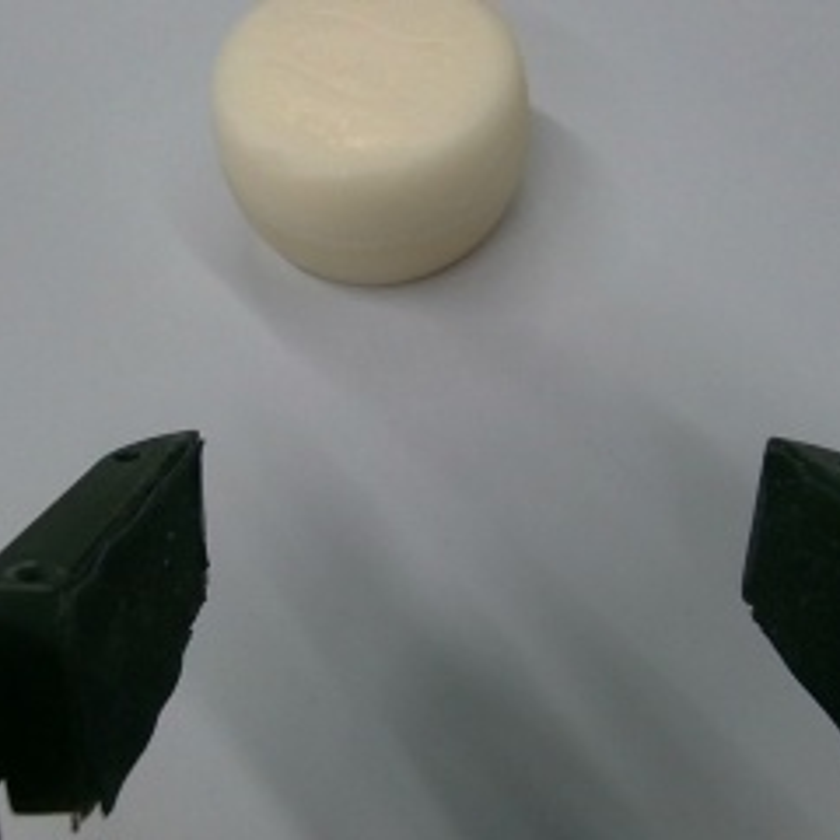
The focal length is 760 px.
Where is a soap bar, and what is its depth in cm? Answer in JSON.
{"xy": [369, 134], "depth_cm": 13.9}
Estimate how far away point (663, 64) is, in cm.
18.4
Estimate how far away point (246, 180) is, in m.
0.15
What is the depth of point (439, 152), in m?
0.14
